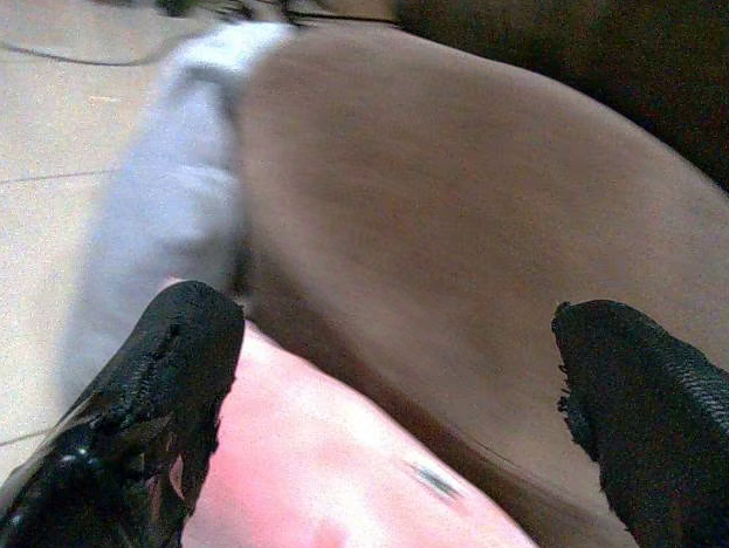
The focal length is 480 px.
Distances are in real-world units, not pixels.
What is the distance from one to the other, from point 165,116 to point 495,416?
42.4 centimetres

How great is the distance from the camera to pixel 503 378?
0.896ft

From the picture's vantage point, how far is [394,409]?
0.920 feet

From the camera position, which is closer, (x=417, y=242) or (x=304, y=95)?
(x=417, y=242)

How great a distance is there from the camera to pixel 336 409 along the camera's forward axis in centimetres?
27.0

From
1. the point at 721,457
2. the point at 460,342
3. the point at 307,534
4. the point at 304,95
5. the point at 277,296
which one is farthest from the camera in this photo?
the point at 304,95

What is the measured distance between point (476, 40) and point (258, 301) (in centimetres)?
52.2

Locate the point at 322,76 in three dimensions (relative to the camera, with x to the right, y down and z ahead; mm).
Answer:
(-42, -197, 470)

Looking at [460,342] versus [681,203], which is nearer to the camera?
[460,342]

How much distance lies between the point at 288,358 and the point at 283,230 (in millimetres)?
98

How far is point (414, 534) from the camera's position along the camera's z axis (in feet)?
0.732

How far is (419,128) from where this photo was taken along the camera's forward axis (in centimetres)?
41.0

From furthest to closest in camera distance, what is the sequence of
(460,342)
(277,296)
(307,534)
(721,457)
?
(277,296), (460,342), (307,534), (721,457)

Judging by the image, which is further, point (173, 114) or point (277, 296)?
point (173, 114)

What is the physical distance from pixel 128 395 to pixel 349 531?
0.197 m

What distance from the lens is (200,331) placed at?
3.17 inches

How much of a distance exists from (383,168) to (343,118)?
0.077m

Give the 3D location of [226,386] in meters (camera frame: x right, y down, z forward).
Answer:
(-0.026, 0.022, 0.091)

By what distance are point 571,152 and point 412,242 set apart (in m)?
0.219

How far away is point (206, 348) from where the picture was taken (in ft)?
0.264

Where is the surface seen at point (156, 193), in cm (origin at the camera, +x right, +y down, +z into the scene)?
(-16.9, -6.5, 38.3)

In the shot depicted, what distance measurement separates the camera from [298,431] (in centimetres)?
25.3

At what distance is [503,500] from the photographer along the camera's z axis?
0.263 metres
